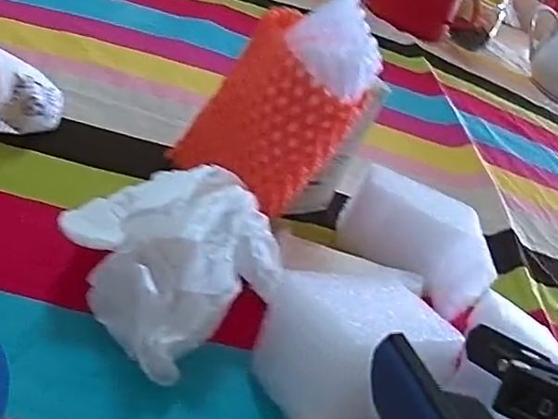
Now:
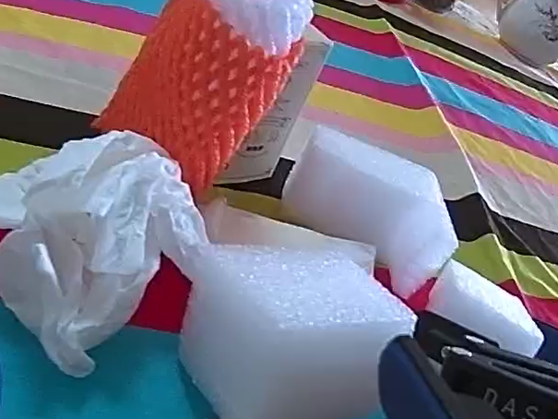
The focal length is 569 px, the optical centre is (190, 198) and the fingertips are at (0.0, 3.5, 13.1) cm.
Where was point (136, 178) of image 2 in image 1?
[226, 209]
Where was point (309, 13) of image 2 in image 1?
[377, 64]
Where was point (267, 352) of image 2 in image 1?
[339, 366]
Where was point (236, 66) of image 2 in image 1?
[314, 111]
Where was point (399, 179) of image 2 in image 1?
[445, 215]
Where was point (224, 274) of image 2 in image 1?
[300, 296]
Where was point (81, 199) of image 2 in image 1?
[178, 226]
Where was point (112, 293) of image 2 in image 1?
[200, 310]
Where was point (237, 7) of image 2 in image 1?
[317, 58]
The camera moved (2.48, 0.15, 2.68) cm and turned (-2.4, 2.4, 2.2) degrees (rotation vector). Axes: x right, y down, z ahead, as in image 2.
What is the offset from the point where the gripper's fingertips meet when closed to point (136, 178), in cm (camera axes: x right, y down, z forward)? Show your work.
In image 1: (226, 209)
Lens distortion: small
Corrected for the turn = (226, 209) rotated by (2.4, -2.4, -2.2) degrees = (202, 184)
Shift in x = 202 - 136 = 66 px
Pixels from centre = 202 - 190 = 12 px
Depth = (focal length × move right - pixels from centre × move ahead) / shift = (569 × 2.48 - 12 × 2.68) / 66 = (1411.12 - 32.16) / 66 = 1378.96 / 66 = 20.9 cm
Right of the camera = (x - centre x) × depth / focal length = (136 - 190) × 20.9 / 569 = -2.0 cm
Down from the camera = (y - centre y) × depth / focal length = (178 - 198) × 20.9 / 569 = -0.7 cm
From the fingertips = (right, down, depth) - fingertips = (-2.0, -0.7, 20.9) - (0.0, 3.5, 13.1) = (-2.0, -4.2, 7.8) cm
If I closed now, would that point be between the fingertips? no
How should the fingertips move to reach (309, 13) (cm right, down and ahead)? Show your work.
In image 1: (377, 64)
Lens distortion: too large to triangulate
Estimated depth ≈ 22.4 cm
Right of the camera ≈ 4.9 cm
Down from the camera ≈ -7.7 cm
From the fingertips = (right, down, depth) - fingertips = (4.9, -7.7, 22.4) - (0.0, 3.5, 13.1) = (4.9, -11.2, 9.3) cm
If I closed now, would that point be between the fingertips? no
